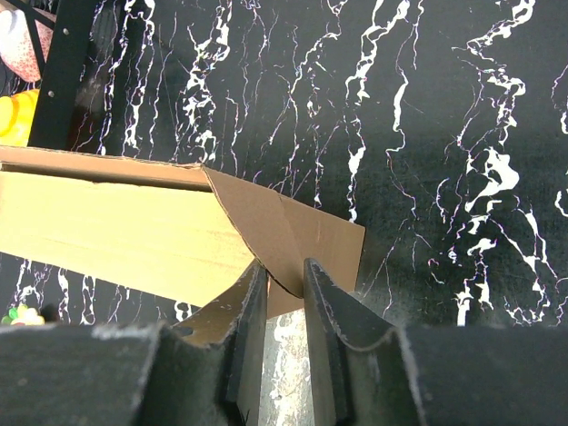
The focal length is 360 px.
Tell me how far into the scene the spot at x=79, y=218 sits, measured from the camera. The distance between the lens and the spot at x=79, y=218 is 8.9 inches.
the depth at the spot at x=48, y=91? In this image, the depth of the spot at x=48, y=91 is roughly 19.2 inches.
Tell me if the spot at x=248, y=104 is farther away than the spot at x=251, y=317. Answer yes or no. Yes.
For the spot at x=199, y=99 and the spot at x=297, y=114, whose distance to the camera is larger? Comparing the spot at x=297, y=114 and the spot at x=199, y=99, the more distant object is the spot at x=199, y=99.
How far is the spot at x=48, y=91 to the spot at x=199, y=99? The distance from the spot at x=48, y=91 to the spot at x=199, y=99 is 8.6 inches.
